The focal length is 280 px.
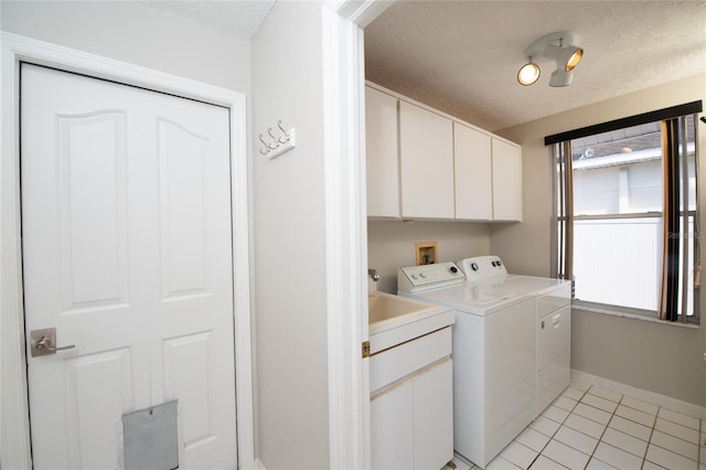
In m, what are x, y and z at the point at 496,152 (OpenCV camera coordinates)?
(1.28, -0.73, 2.46)

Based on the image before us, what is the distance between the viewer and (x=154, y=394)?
1.30 metres

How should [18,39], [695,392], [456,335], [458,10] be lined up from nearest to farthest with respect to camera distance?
1. [18,39]
2. [458,10]
3. [456,335]
4. [695,392]

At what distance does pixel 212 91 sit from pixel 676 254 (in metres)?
3.25

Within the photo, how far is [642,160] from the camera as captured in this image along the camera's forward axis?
2.17 metres

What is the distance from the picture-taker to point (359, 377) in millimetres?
973

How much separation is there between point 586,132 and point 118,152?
3255 mm

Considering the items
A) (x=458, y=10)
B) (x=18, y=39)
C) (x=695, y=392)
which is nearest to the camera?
(x=18, y=39)

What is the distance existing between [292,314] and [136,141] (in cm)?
105

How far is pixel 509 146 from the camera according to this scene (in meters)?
2.61

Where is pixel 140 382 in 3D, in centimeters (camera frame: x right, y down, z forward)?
(-97, 67, 127)

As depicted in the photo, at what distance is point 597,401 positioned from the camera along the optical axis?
2.21 metres

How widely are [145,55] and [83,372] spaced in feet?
4.58

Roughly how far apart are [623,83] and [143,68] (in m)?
3.07

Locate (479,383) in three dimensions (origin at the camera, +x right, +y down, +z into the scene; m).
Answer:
(0.70, 0.83, 1.54)

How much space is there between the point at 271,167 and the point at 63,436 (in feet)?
4.61

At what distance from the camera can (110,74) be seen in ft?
3.82

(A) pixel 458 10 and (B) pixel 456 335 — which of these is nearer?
(A) pixel 458 10

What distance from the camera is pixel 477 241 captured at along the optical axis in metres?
2.92

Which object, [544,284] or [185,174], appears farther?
[544,284]

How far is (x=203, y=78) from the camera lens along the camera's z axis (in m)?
1.38

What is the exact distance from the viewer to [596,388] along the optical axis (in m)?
2.38

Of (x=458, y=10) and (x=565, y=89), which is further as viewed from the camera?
(x=565, y=89)
